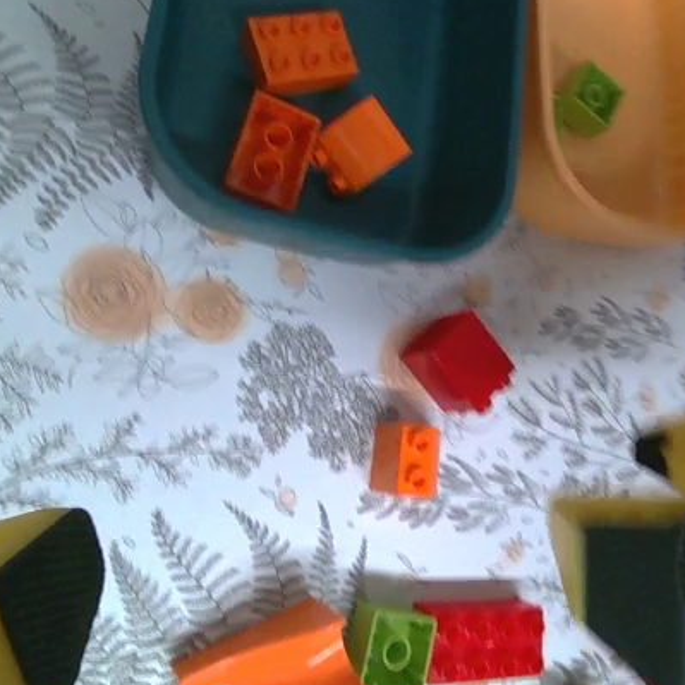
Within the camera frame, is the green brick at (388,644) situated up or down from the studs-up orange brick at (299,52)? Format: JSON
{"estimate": "down"}
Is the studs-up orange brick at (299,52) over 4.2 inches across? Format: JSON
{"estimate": false}
